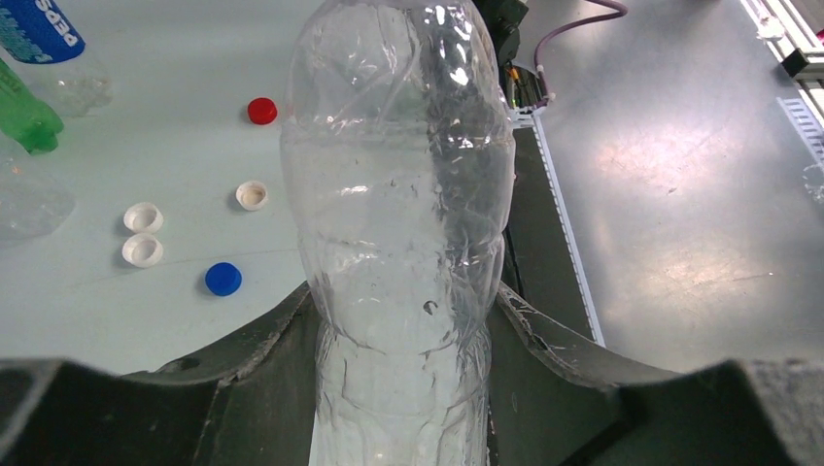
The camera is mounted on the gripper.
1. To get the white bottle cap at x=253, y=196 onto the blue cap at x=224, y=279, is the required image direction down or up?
down
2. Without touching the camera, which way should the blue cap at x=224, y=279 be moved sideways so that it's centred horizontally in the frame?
right
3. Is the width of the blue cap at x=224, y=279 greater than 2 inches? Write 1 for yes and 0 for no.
0
